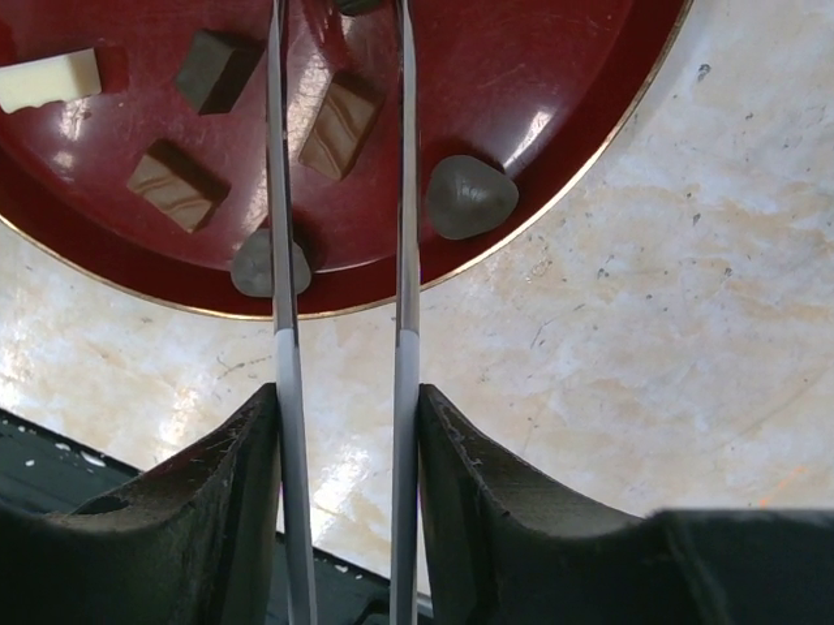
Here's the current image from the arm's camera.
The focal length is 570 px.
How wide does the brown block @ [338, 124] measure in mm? Approximately 19 millimetres
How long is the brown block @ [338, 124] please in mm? Approximately 38 millimetres
